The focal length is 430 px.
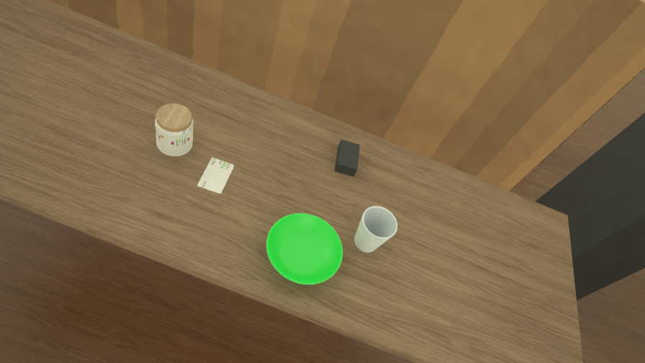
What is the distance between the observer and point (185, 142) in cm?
92.6

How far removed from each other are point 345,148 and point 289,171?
6.11 inches

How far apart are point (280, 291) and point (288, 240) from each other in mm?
111

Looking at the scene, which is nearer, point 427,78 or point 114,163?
point 114,163

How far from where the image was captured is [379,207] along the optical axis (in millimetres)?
911

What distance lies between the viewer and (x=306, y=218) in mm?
914

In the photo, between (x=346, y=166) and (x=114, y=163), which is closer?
(x=114, y=163)

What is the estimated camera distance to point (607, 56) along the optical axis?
44.82 inches

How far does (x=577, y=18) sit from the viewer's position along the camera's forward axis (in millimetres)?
1089

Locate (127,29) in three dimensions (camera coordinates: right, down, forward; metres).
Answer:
(-0.697, -0.545, 1.530)

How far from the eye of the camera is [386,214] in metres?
0.92

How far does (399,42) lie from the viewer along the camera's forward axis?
1275 millimetres

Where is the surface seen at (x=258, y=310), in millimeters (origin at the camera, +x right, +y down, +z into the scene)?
(-255, 512, 1695)

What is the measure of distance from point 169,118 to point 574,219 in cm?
182.9

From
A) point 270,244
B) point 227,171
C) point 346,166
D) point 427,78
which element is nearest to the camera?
point 270,244

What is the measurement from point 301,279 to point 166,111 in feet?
1.47

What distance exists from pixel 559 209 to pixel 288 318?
4.607 ft

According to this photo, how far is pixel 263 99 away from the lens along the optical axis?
44.38 inches

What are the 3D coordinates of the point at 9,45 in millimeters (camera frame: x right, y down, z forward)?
(-738, -322, 1008)

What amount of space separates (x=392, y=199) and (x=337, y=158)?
0.17 meters

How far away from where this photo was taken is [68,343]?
1461 millimetres

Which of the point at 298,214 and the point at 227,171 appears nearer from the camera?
the point at 298,214

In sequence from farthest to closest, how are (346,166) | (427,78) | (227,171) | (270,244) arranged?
(427,78) → (346,166) → (227,171) → (270,244)
